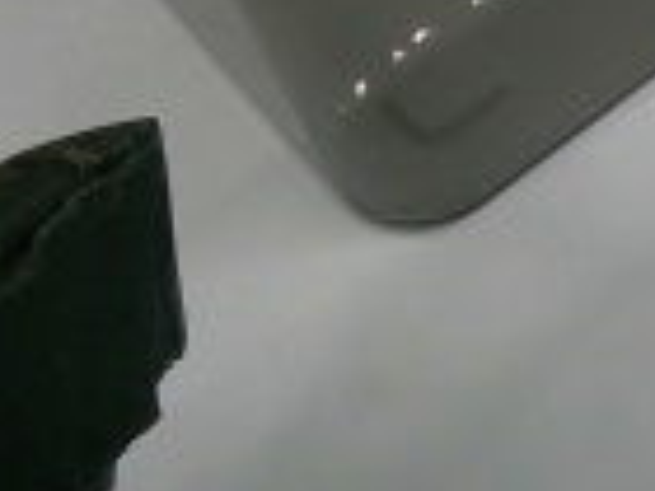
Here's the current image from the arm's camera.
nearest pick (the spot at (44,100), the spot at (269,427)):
The spot at (269,427)
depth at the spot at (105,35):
260 mm
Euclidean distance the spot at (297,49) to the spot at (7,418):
97 mm
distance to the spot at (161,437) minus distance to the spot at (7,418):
123 mm
